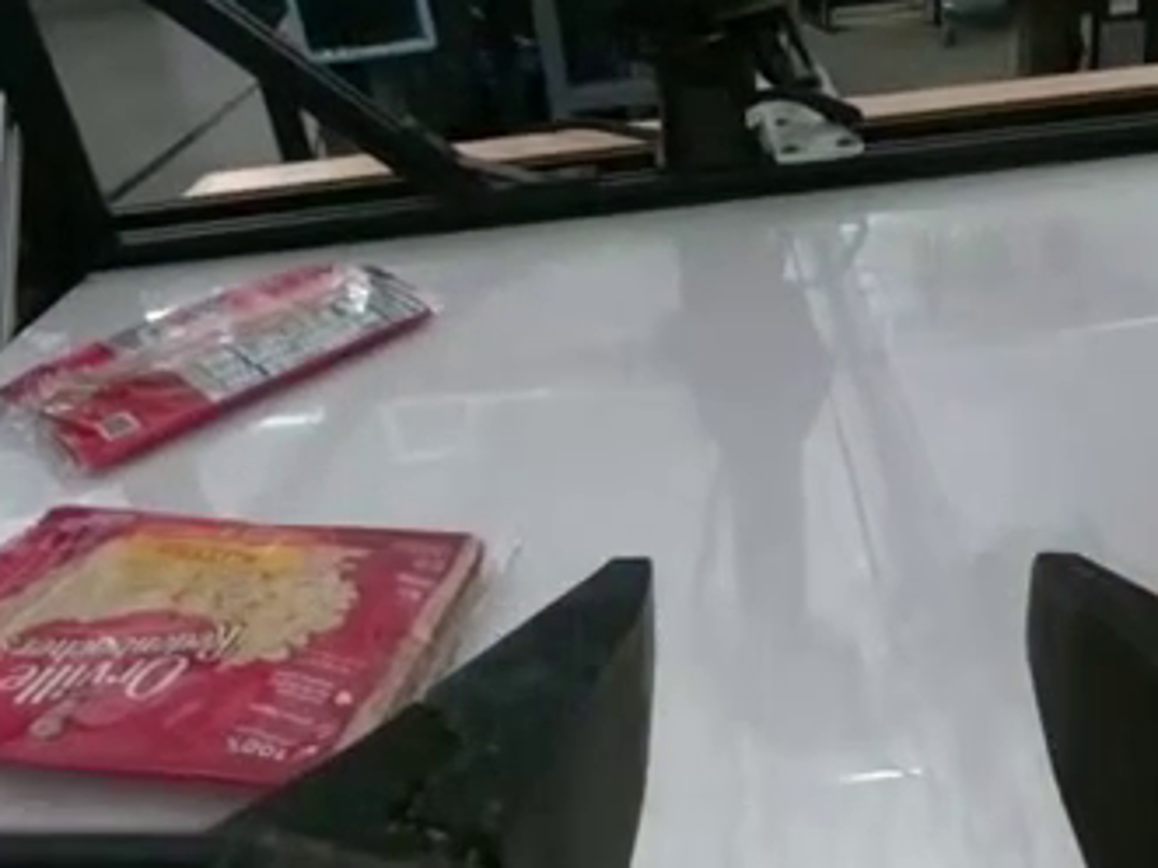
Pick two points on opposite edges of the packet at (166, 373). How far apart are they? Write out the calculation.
True size ≈ 16.5 cm
Edges: (36, 433), (387, 274)
Apparent size = √((387 − 36)² + (433 − 274)²) = 385 px
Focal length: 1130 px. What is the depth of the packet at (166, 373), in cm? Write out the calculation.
Depth = focal length × true size / apparent size = 1130 × 16.5 / 385 = 48.4 cm
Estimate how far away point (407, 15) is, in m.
2.474
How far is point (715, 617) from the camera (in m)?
0.326
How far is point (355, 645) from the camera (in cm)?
30.6
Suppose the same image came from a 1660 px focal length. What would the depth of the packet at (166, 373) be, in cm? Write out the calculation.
Depth = focal length × true size / apparent size = 1660 × 16.5 / 385 = 71.1 cm
